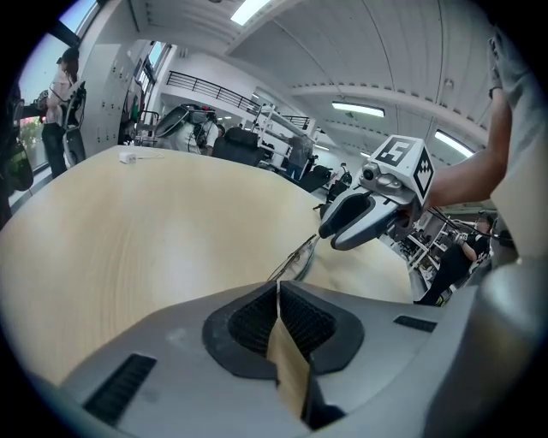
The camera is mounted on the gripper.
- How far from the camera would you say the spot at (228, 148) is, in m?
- It's 1.150m away.
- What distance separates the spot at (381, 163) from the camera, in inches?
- Looks like 6.1in.
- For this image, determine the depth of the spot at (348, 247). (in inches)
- Looks like 6.0in.
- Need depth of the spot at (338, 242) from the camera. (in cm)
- It's roughly 15.4cm from the lens.
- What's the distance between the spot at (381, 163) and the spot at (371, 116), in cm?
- Roughly 398.7cm.
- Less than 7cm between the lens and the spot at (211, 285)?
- no
